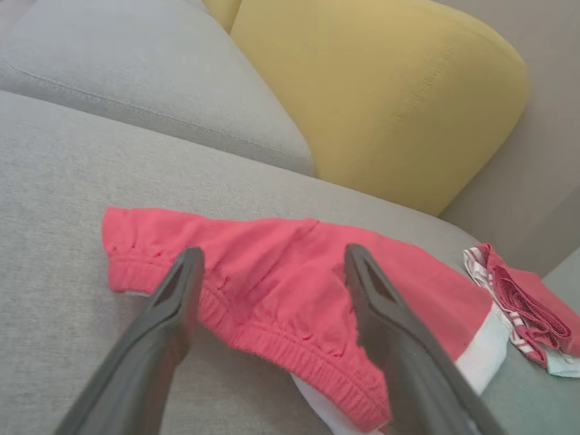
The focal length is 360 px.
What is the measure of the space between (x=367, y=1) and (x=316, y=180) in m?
0.53

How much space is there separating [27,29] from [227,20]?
116.8cm

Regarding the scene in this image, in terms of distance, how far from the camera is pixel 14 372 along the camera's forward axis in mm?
145

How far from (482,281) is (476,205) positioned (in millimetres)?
410

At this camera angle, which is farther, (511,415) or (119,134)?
(119,134)

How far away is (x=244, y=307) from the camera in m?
0.19

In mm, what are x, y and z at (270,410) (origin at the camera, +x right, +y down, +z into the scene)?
(-11, 106, 192)

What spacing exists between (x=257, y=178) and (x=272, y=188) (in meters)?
0.02

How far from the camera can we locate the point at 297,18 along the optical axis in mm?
997

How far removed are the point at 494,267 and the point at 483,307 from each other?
0.347ft

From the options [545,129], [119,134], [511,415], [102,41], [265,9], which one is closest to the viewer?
[511,415]

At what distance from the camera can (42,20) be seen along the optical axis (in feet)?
1.86

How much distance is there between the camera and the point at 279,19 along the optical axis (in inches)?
43.04

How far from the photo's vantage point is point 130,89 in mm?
519

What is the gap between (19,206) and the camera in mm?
211

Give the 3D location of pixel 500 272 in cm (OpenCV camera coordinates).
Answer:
(26.1, 6.9, 45.1)

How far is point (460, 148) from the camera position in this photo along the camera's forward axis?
2.341 feet

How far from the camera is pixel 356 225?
16.57 inches

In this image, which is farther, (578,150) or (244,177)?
(578,150)

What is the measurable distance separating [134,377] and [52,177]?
0.783ft

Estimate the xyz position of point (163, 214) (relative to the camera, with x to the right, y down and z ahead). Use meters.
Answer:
(-0.072, -0.001, 0.199)

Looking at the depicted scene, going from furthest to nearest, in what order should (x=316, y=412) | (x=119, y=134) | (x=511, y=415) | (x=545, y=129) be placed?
1. (x=545, y=129)
2. (x=119, y=134)
3. (x=511, y=415)
4. (x=316, y=412)

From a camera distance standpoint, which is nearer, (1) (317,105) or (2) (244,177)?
(2) (244,177)
